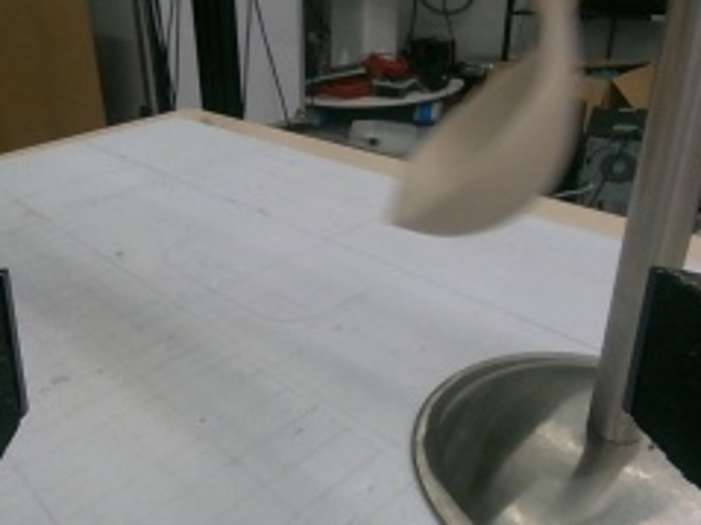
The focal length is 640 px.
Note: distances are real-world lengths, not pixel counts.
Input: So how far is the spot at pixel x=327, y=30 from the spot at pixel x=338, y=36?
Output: about 0.07 metres
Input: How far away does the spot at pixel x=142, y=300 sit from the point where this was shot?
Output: about 0.37 metres
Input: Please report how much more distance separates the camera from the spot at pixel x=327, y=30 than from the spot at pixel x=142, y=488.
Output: about 3.24 metres
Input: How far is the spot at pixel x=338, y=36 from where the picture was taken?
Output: about 3.48 metres
